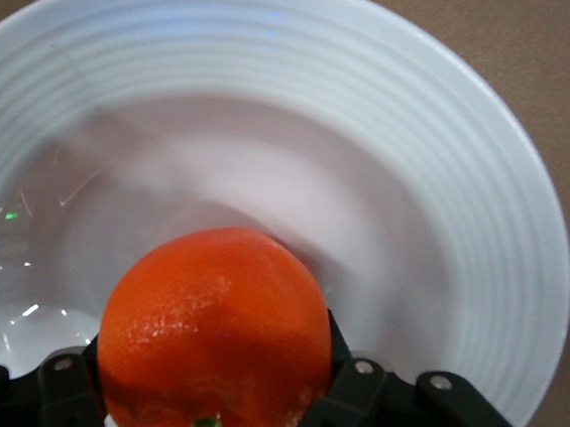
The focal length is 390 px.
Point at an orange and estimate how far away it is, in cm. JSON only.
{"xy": [216, 328], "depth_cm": 10.2}
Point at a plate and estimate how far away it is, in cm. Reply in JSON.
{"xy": [410, 135], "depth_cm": 11.4}
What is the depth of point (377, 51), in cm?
10.2
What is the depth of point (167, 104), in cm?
13.0
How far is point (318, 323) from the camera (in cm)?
11.4
